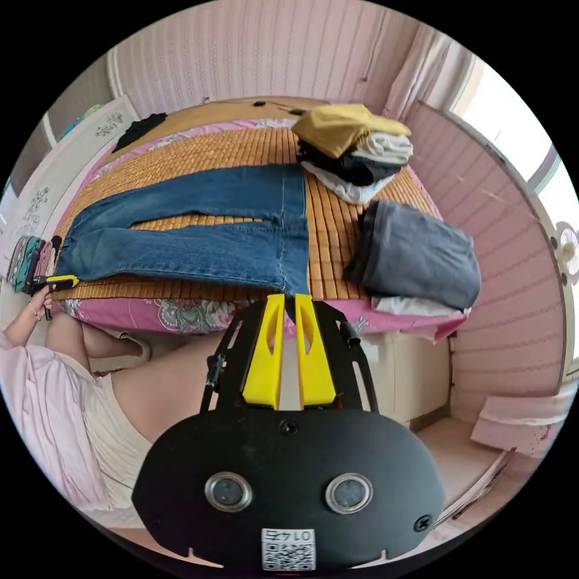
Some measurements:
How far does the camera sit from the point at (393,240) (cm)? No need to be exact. ~27 centimeters
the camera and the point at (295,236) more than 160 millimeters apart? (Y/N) Y
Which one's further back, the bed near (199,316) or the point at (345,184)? the point at (345,184)
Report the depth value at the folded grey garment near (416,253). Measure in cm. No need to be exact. ~26 centimeters
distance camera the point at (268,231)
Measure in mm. ~331 millimeters
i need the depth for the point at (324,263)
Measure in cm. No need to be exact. ~32 centimeters
